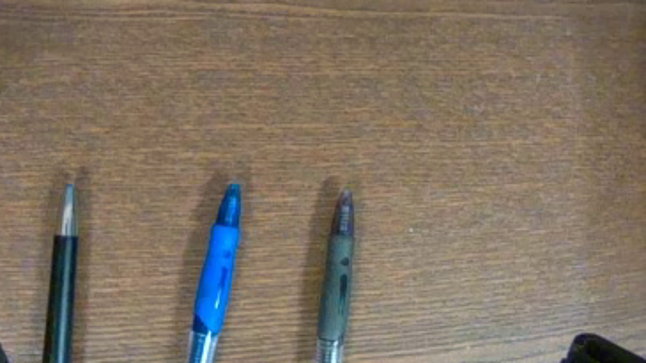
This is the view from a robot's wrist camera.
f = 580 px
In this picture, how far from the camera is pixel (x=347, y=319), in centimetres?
23.4

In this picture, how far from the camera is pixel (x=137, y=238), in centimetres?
22.3

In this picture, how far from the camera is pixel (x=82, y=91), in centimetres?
22.2

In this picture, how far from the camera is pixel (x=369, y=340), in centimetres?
23.4

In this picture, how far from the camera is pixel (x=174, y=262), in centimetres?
22.4

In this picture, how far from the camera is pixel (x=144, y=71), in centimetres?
22.6

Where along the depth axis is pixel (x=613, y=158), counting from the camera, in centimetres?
25.3

